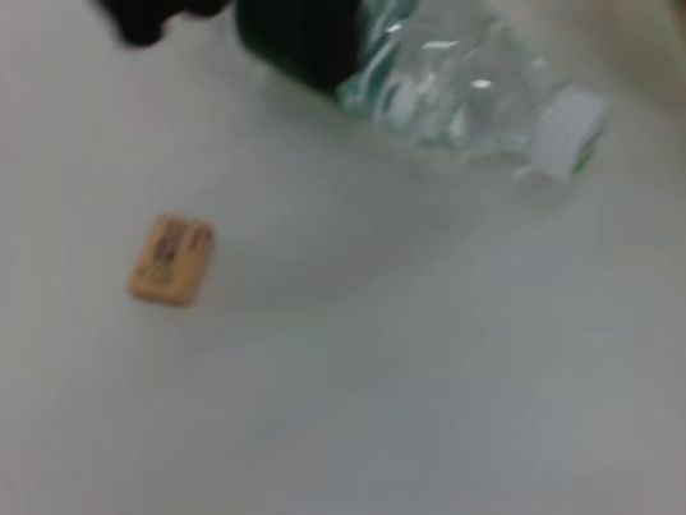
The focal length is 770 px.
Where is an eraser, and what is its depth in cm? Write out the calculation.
Pixel: (170, 258)
Edge pixels: (158, 301), (187, 217)
Span in the image = sqrt((187 - 158)^2 + (301 - 217)^2) = 89 px
Real span: about 3.5 cm
Depth = focal length * real span / span in the image = 770 * 3.5 / 89 = 30.3 cm
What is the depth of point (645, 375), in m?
0.278
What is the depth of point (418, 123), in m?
0.303
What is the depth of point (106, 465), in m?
0.267
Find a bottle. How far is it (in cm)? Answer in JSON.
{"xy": [447, 77], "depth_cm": 29.4}
